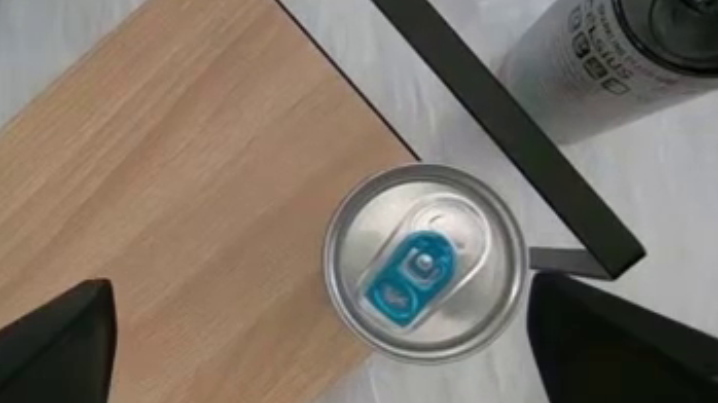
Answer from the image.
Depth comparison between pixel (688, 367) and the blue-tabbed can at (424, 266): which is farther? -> blue-tabbed can at (424, 266)
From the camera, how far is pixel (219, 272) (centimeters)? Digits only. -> 29.5
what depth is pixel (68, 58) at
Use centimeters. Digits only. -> 34.9
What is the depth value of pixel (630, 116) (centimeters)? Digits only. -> 25.9
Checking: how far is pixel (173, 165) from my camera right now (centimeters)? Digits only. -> 29.7
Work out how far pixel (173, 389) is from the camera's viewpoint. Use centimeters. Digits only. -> 29.0
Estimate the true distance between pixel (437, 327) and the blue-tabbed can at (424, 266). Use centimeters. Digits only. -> 1.6
